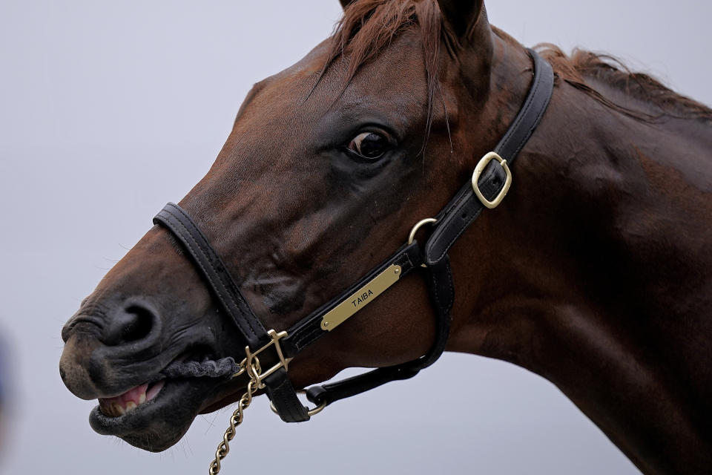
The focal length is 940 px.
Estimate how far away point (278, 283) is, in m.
1.026
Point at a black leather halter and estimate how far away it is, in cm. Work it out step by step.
Position in the image: (376, 278)
Edge pixels: (251, 349), (551, 94)
Apparent size = √((551 - 251)² + (349 - 94)²) = 394 px
True size ≈ 44.2 cm
Distance = focal length · true size / apparent size = 940 · 44.2 / 394 = 105.5 cm
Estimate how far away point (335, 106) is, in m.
1.043
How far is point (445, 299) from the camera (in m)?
1.078
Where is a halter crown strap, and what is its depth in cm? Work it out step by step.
Position in the image: (493, 171)
Edge pixels: (429, 264), (552, 71)
Apparent size = √((552 - 429)² + (264 - 71)²) = 229 px
True size ≈ 25.9 cm
Distance = focal length · true size / apparent size = 940 · 25.9 / 229 = 106.3 cm
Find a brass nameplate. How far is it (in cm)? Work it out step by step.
Position in the image: (360, 297)
Edge pixels: (321, 328), (400, 268)
Apparent size = √((400 - 321)² + (328 - 268)²) = 99 px
True size ≈ 11.0 cm
Distance = focal length · true size / apparent size = 940 · 11.0 / 99 = 104.4 cm
